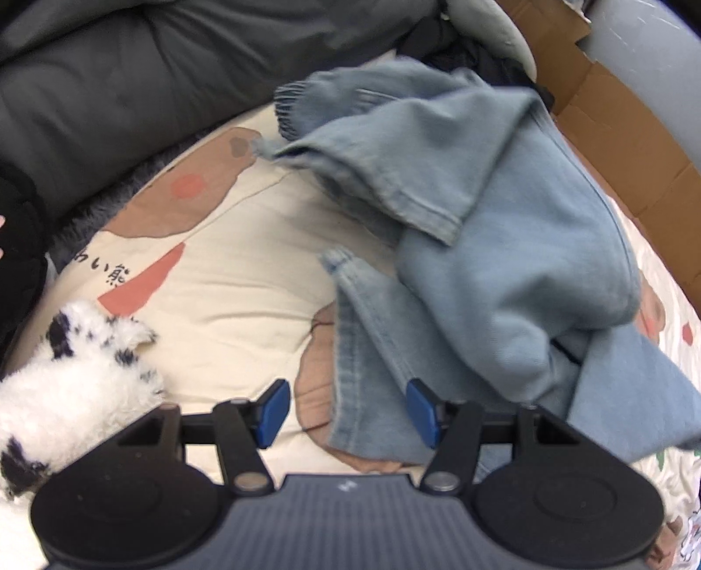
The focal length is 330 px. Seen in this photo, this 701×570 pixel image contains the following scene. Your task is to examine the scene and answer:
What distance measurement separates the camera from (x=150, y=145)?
293 millimetres

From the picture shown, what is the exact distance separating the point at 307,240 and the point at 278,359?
0.380ft

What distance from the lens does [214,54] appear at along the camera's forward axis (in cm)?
25.8

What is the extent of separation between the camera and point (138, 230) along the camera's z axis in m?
0.277

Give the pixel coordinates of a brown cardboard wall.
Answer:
[613,131]

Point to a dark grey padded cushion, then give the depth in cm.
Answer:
(132,88), 21.9 cm

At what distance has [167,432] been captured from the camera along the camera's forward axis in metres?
0.078

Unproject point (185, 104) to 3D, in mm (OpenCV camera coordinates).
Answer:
(-181, -236, 281)

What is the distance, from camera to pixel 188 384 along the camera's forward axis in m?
0.238

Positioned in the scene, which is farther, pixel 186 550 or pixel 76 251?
pixel 76 251

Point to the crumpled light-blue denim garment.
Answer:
[504, 246]

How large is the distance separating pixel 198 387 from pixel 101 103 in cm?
29.4

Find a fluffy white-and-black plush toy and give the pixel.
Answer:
(75, 381)

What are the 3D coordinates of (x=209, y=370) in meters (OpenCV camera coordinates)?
(-0.111, 0.045, 0.247)

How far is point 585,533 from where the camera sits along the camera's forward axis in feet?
0.123

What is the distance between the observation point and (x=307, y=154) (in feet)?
0.687

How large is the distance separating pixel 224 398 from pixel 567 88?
84.5 cm

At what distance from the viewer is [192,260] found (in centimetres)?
28.1

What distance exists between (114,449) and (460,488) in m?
0.083

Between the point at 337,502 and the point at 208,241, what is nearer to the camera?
the point at 337,502

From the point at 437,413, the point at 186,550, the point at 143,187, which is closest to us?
the point at 186,550

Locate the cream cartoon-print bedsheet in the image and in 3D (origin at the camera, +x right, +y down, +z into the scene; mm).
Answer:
[227,281], at (-106, -29, 280)
